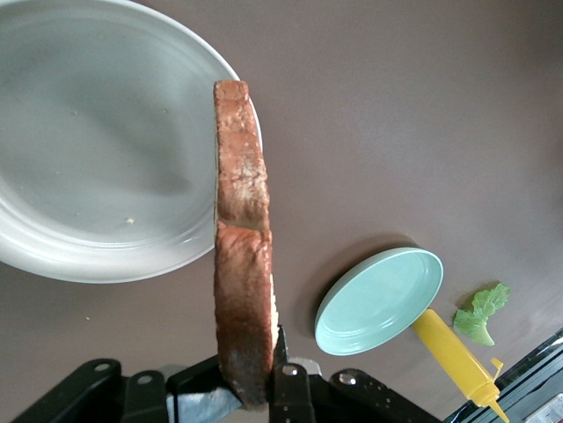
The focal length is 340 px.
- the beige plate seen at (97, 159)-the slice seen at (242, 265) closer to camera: The slice.
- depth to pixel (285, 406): 90 mm.
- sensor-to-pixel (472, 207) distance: 451 mm.
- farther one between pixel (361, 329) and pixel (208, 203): Pixel (361, 329).
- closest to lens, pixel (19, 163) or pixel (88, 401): Pixel (88, 401).
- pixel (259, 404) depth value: 110 mm.
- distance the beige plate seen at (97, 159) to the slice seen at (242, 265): 186 mm.
